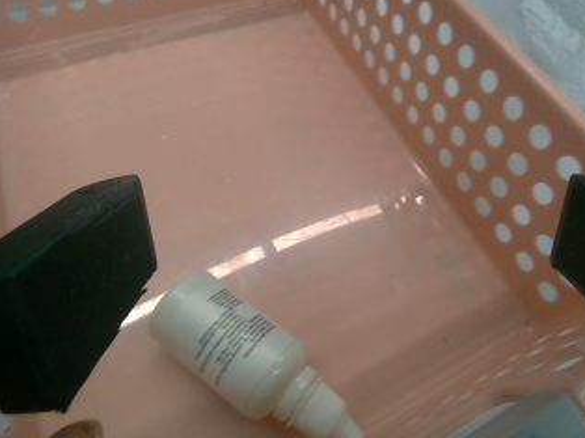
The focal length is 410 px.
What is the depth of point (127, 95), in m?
0.22
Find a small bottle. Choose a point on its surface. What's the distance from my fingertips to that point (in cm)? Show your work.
Where the fingertips would meet: pixel (351, 197), depth ≈ 10.8 cm
Small bottle: pixel (239, 351), depth ≈ 13.6 cm
Ahead = object depth - fingertip depth = 13.6 - 10.8 = 2.8 cm
Right of the fingertips ≈ -3.7 cm
Down from the fingertips ≈ 5.1 cm
Total distance = √(ahead² + right² + down²) = √(2.8² + (-3.7)² + 5.1²) = 6.9 cm
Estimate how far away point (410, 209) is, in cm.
20.3
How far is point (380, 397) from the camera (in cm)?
16.0
